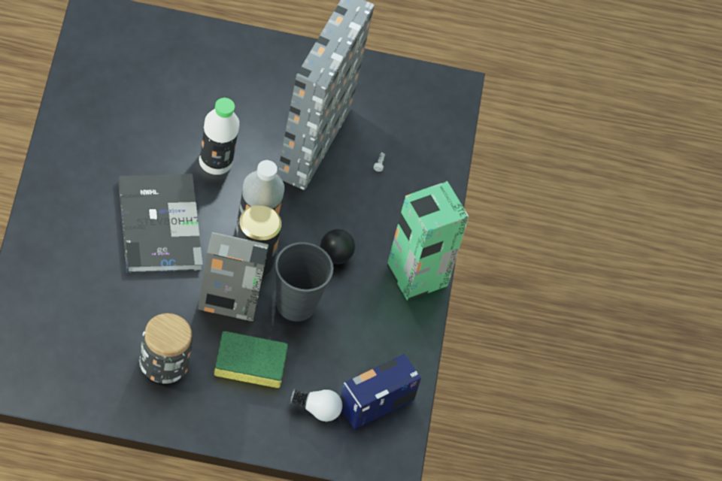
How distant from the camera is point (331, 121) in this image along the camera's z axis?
14.152 feet

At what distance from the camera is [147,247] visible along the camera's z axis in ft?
13.898

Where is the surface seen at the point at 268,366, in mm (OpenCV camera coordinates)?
(-145, 197, 4134)

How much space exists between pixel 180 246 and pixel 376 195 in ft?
1.153

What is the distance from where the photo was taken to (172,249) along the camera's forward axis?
13.914 feet

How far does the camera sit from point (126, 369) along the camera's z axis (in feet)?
13.546

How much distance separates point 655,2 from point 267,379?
1889mm

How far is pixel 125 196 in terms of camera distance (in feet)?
14.054

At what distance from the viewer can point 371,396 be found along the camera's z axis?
13.384 feet

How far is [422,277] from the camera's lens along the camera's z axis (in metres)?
4.224

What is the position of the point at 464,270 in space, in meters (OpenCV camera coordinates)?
(0.205, 0.059, 5.244)

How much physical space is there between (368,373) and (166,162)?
0.534 meters

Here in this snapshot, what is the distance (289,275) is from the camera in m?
4.218

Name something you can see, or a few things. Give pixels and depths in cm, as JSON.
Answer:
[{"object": "book", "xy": [159, 223], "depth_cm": 426.4}, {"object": "sponge", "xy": [250, 359], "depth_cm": 413.6}]

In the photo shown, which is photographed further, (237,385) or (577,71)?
(577,71)

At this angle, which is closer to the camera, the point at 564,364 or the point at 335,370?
the point at 335,370

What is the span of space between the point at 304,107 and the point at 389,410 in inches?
19.64

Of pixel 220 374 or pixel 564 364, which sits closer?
pixel 220 374
